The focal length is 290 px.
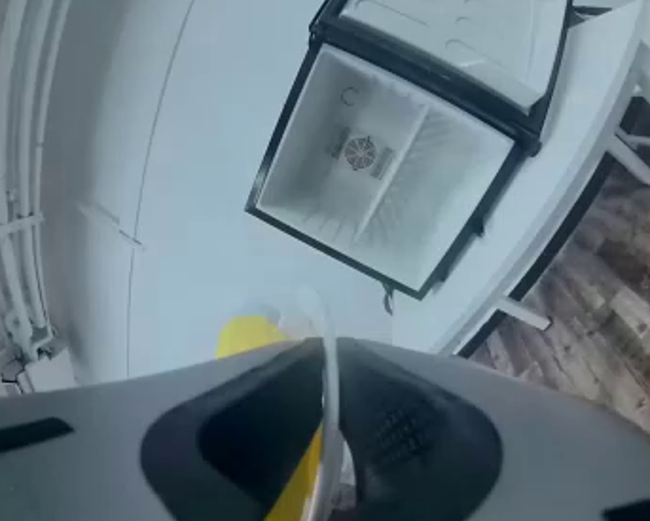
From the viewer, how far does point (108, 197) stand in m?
1.568

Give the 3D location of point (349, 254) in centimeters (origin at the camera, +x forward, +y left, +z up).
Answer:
(63.0, -5.4, 1.1)

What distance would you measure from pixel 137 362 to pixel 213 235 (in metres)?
1.652

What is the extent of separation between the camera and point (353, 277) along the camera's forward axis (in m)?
1.455

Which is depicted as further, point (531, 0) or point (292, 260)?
point (292, 260)

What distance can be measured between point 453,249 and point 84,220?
7.537ft

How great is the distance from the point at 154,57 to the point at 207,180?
721 millimetres

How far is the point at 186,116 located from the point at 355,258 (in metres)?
1.201

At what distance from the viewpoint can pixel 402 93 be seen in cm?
56.8

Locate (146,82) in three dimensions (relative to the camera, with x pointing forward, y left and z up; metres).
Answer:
(1.180, 0.960, 0.890)

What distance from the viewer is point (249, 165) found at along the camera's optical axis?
4.252ft

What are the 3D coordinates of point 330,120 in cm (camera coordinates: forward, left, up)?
(68.4, -1.4, 36.2)

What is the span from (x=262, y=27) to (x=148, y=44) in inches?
26.19

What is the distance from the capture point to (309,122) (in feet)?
1.988

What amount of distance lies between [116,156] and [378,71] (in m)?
1.686

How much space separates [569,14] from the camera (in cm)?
33.0

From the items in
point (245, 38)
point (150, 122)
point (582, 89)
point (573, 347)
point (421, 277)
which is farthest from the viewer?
point (150, 122)

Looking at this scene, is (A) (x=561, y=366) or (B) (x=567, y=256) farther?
(B) (x=567, y=256)

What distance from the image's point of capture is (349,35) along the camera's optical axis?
385 mm

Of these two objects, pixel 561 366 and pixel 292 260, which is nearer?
pixel 561 366

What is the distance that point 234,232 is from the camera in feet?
4.859

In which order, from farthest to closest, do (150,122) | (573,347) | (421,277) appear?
(150,122)
(573,347)
(421,277)

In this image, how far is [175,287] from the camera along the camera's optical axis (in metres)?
1.757
